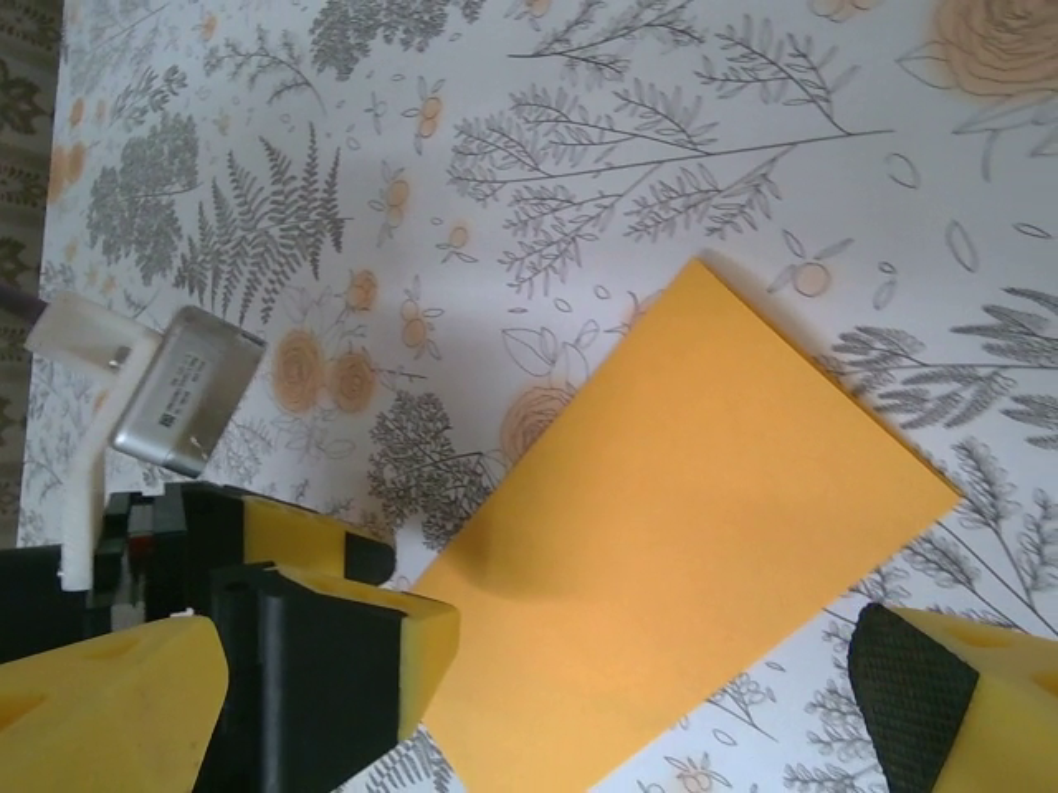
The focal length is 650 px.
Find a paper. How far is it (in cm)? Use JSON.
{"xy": [711, 512], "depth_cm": 18.8}
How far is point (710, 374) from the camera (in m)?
0.19
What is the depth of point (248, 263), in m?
0.34
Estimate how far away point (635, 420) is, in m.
0.20
